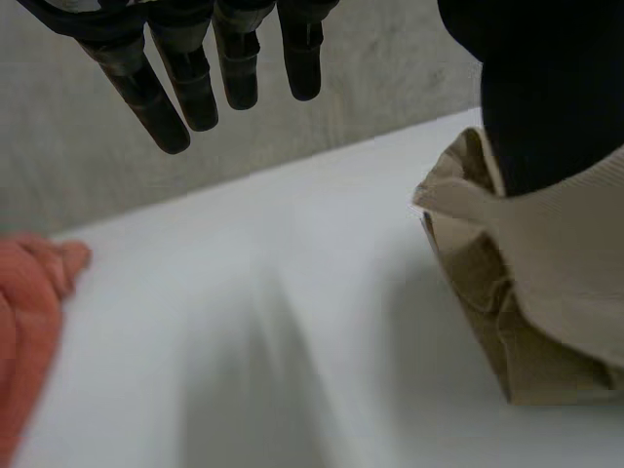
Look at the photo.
[INFO] pixel (188, 411) distance from lens (cm): 26.0
[INFO] pixel (3, 194) range from camera (cm): 56.0
[INFO] range pixel (95, 107) to pixel (261, 168) (cm): 26.3
[INFO] farther object (pixel (102, 285) | pixel (95, 107)): pixel (95, 107)
[INFO] pixel (261, 168) camera distance (cm): 66.5
[INFO] pixel (170, 247) z-depth (cm): 48.6
[INFO] estimated 3D distance, pixel (188, 411) to pixel (102, 285) (cm): 24.0
[INFO] pixel (121, 98) depth (cm): 54.9
